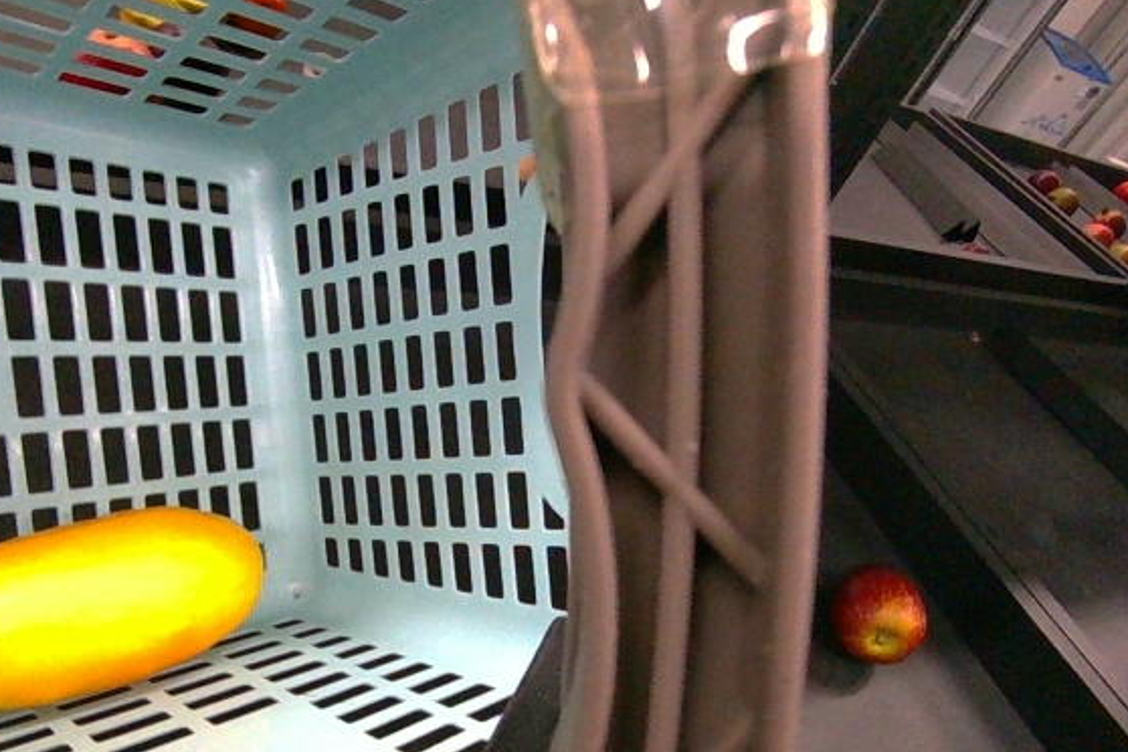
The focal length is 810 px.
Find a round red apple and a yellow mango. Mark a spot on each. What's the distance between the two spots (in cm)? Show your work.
Round red apple: at (880, 617), depth: about 69.4 cm
Yellow mango: at (77, 609), depth: about 25.0 cm
Offset in the image plane: about 45.6 cm
Depth offset = 69.4 - 25.0 = 44.4 cm
Total distance = sqrt(offset in the image plane^2 + depth offset^2) = sqrt(45.6^2 + 44.4^2) = 63.6 cm
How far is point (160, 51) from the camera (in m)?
0.27
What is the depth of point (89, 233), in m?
0.29
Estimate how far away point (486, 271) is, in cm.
27.1
